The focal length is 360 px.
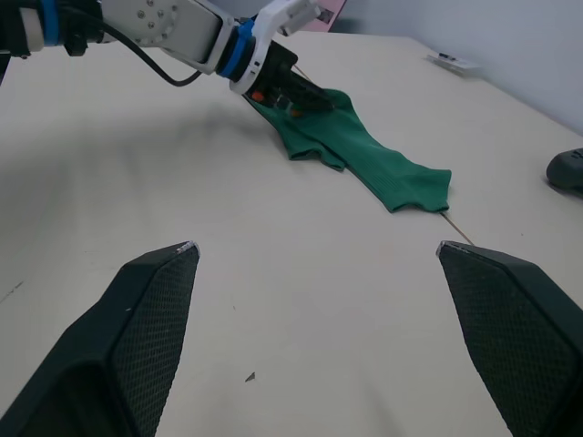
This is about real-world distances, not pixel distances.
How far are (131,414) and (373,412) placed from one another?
166 mm

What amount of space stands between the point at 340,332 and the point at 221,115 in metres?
0.291

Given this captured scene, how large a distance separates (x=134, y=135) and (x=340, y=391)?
11.94 inches

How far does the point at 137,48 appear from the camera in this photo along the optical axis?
297 mm

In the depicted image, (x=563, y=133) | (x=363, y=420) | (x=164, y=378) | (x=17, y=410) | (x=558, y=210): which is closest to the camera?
(x=17, y=410)

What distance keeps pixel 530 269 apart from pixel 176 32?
1.080ft

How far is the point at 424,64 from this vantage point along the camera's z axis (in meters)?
0.714

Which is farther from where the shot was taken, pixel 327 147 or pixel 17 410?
pixel 327 147

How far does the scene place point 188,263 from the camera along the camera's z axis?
96 mm

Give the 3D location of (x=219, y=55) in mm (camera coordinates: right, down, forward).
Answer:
(-68, -156, 340)

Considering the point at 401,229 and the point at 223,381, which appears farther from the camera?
the point at 401,229

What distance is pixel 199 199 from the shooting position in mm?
303

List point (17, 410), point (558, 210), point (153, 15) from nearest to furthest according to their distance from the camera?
point (17, 410) → point (153, 15) → point (558, 210)

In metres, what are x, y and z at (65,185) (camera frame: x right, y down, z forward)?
(-0.186, -0.026, 0.290)

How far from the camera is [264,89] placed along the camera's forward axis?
38.2cm

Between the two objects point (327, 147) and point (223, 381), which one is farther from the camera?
point (327, 147)

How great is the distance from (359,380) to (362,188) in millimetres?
198

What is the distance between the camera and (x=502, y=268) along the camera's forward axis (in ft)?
0.245

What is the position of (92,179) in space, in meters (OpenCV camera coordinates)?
(-0.169, -0.032, 0.300)

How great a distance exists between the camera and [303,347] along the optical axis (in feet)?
0.709

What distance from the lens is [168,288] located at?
79mm

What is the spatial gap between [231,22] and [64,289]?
0.269 meters

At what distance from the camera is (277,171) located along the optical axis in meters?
0.351
